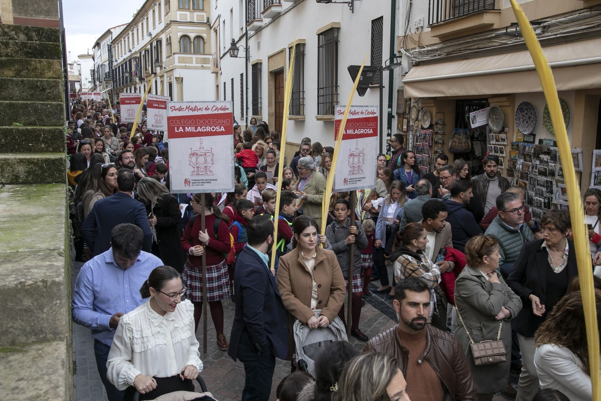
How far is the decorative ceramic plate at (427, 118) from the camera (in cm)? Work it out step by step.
Edges: (427, 109), (425, 128)
Actual span ≈ 38.9 cm
Apparent span = √((427 - 425)² + (128 - 109)²) = 19 px
Focal length ≈ 560 px
Depth = focal length · actual span / apparent span = 560 · 38.9 / 19 = 1146.5 cm
